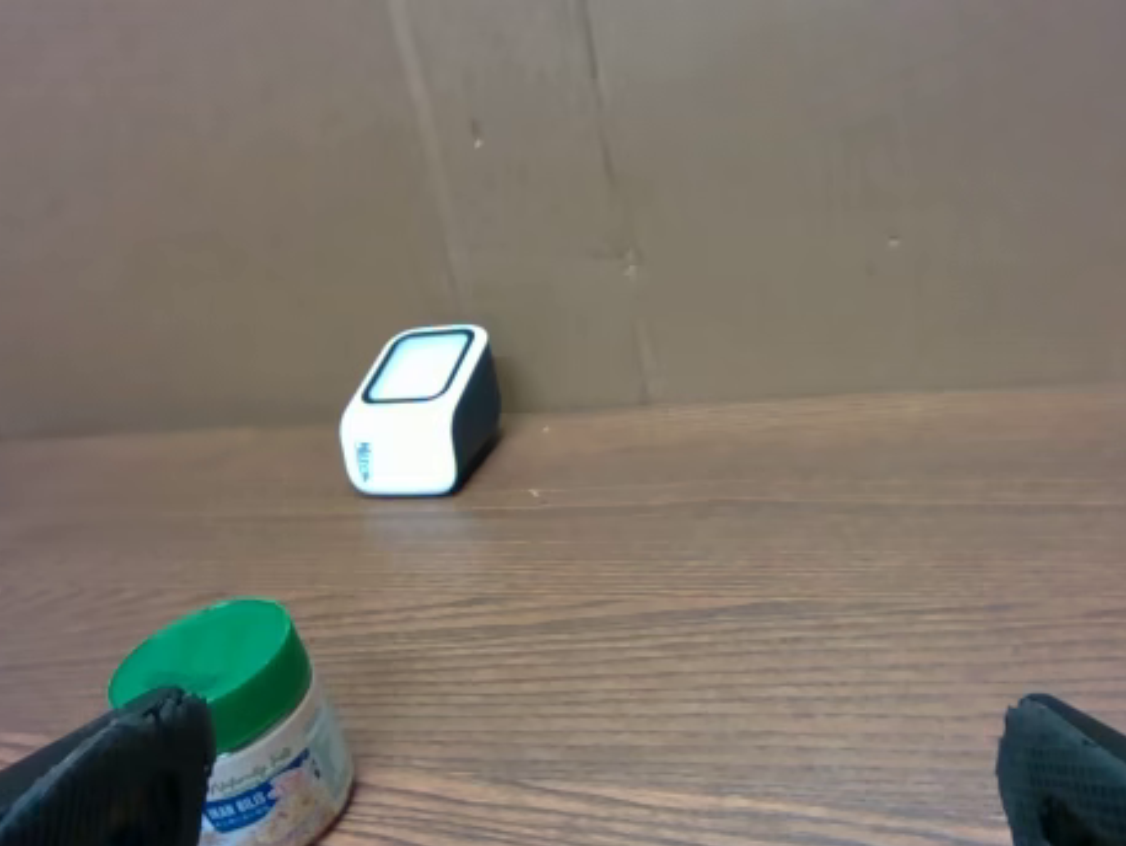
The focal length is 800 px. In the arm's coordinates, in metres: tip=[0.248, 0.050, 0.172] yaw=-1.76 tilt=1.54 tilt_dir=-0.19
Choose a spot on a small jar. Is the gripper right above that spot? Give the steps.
Small jar: pixel (227, 652)
Going straight down, the gripper lands: below the image
Offset right in the image ≈ -0.166 m
Offset up in the image ≈ 0.159 m
Image right, in the arm's axes = (cos(yaw), sin(yaw)) = (cos(-1.76), sin(-1.76)) = (-0.188, -0.982)
Image up, in the arm's axes = (-sin(yaw), cos(yaw)) = (0.982, -0.188)
Move = offset right × image right + offset up × image up = -0.166 × (-0.188, -0.982) + 0.159 × (0.982, -0.188) = (0.187, 0.133) m
Target = tip + move = (0.248, 0.050) + (0.187, 0.133) = (0.435, 0.183) m
Distance to move = √(0.187² + 0.133²) = 0.229 m
Lined up (within 0.02 m)? 0.229 ≥ 0.02, so no
